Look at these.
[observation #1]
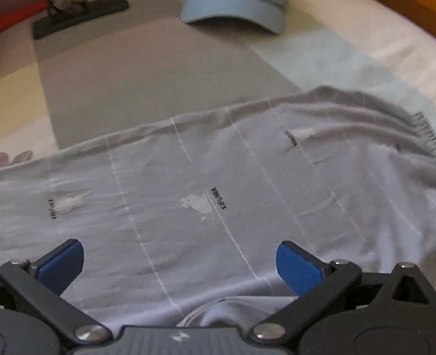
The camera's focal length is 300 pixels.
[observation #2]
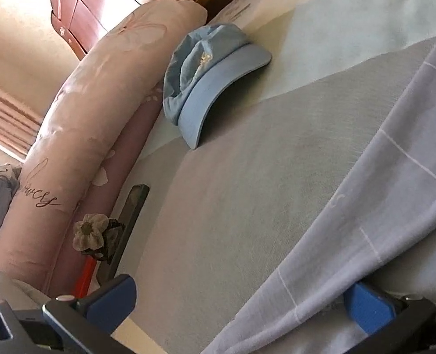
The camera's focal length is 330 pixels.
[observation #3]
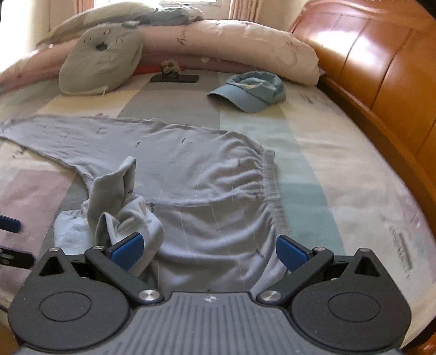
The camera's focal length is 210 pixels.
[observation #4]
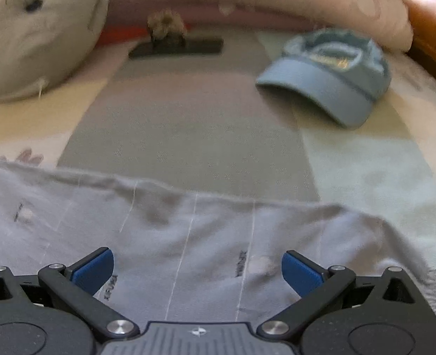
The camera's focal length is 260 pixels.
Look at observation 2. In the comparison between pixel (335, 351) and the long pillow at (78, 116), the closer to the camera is pixel (335, 351).
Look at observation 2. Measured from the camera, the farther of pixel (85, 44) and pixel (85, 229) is pixel (85, 44).
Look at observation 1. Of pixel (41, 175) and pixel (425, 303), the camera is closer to pixel (425, 303).
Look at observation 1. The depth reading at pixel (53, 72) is 11.9 inches.
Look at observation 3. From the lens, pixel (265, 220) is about 9.9 inches away.
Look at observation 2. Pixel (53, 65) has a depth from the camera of 72.3 inches.
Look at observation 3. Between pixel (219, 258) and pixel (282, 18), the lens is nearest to pixel (219, 258).
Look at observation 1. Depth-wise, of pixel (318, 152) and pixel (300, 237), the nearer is pixel (300, 237).
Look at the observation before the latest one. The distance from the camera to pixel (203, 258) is 8.4 inches.
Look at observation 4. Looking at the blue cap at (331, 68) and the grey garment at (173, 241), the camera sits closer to the grey garment.
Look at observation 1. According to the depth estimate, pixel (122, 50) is 13.1 inches from the camera.
